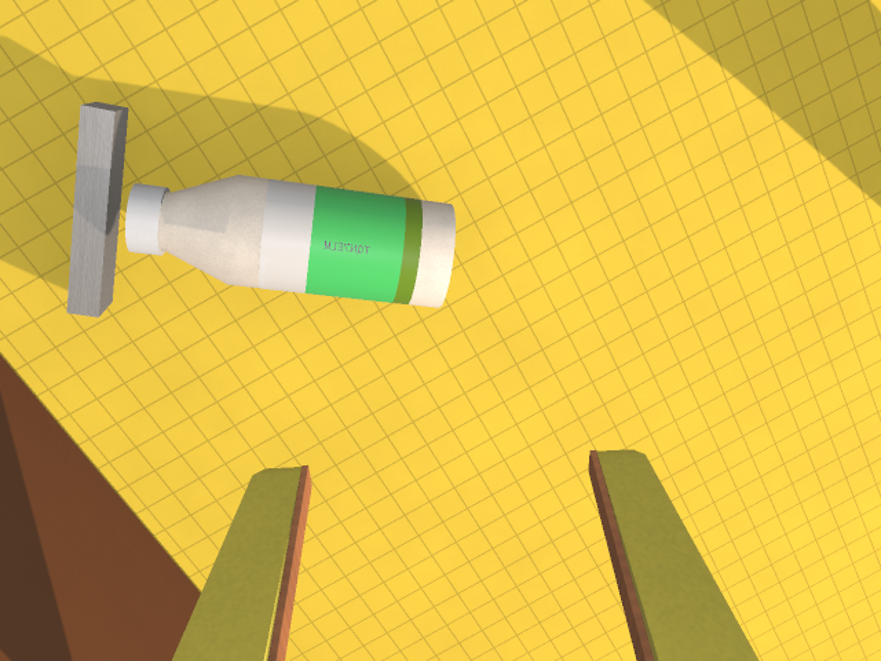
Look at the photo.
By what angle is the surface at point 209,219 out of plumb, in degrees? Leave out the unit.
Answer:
59
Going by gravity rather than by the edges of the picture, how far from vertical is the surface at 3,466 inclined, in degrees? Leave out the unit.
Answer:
0
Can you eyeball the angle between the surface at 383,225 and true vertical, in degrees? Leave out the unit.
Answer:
53
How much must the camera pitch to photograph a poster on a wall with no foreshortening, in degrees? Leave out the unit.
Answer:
70
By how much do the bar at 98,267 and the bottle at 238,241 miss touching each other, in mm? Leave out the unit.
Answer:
10
